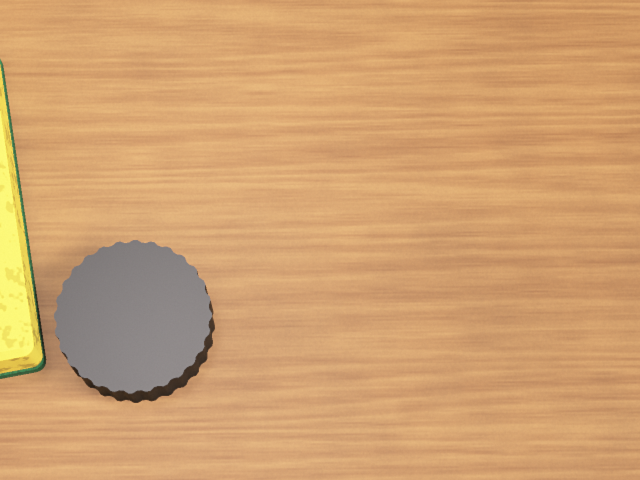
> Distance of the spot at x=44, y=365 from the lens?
About 0.46m
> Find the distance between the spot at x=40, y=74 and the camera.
About 0.49m
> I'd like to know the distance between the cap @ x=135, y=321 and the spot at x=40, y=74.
About 0.09m
